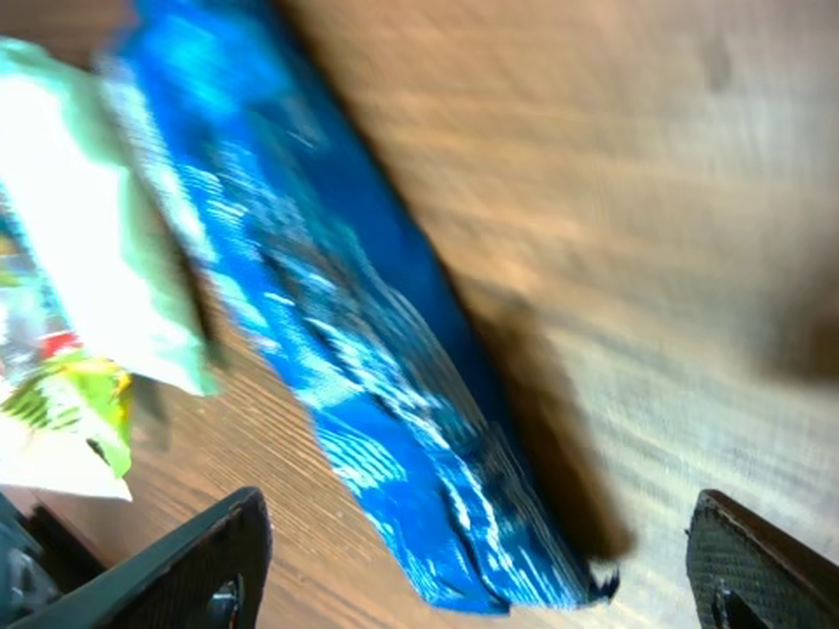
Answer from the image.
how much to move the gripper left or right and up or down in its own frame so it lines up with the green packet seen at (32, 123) It's 132 mm to the left and 53 mm up in the gripper's frame.
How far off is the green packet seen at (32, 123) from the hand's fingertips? That's about 175 mm.
